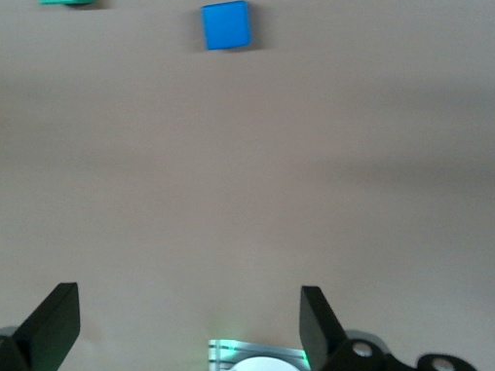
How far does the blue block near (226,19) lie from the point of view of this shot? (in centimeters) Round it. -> About 43 centimeters from the camera.
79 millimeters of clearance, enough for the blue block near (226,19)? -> Yep.
